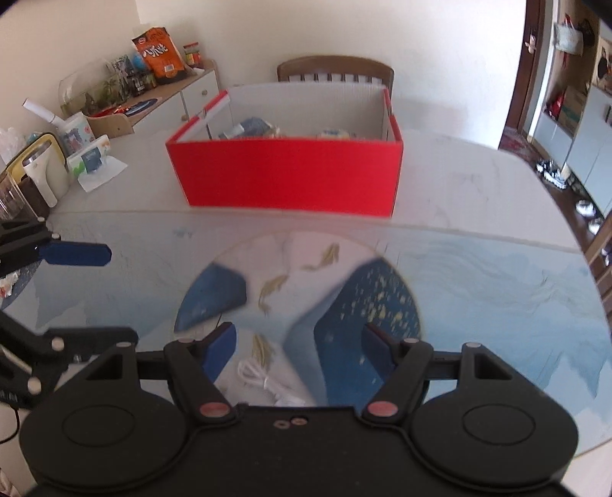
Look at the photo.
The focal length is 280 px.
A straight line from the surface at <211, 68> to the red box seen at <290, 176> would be 40.6 inches long.
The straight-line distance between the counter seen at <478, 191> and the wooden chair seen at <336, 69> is 33.3 inches.
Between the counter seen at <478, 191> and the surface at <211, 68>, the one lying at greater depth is the surface at <211, 68>.
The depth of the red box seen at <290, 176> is 12.4 inches.
